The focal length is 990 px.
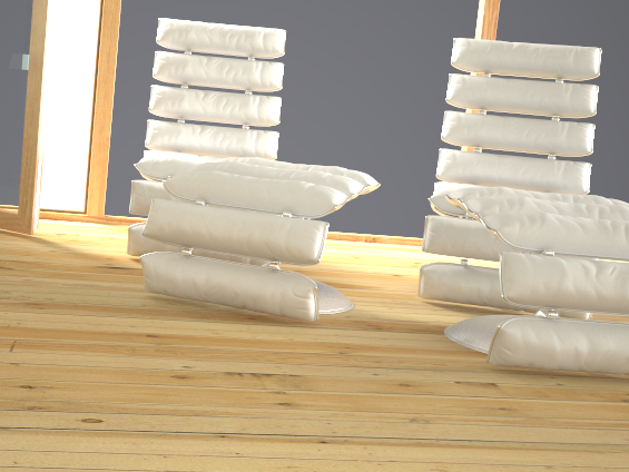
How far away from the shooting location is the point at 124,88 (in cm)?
460

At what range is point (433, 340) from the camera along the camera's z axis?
2825 millimetres

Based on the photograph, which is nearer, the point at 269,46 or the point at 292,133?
the point at 269,46

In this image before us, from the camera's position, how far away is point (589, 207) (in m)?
2.80

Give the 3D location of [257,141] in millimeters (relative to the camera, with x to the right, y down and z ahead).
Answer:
(-243, -401, 4197)

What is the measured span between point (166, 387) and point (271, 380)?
265 millimetres

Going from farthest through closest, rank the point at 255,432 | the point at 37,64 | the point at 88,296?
the point at 37,64 → the point at 88,296 → the point at 255,432

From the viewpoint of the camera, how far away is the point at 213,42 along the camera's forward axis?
4293 mm

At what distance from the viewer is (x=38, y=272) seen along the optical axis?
125 inches

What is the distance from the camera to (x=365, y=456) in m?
1.76

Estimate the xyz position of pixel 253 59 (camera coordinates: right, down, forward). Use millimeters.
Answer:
(-271, -780, 4348)

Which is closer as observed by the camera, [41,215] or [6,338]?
[6,338]

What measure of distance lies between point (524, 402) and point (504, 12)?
3.22 metres

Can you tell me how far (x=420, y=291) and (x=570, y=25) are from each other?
2360 mm

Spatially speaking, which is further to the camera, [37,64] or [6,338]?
[37,64]

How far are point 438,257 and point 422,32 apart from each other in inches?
45.0

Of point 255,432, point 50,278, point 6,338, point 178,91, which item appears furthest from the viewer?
point 178,91

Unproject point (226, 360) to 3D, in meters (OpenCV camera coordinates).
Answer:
(-0.21, 0.29, 2.32)

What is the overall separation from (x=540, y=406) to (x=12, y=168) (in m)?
2.52

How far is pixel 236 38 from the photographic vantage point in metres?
4.30

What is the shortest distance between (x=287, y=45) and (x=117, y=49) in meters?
0.83

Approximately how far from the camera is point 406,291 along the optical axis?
3.63 m

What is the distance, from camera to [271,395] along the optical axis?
81.5 inches
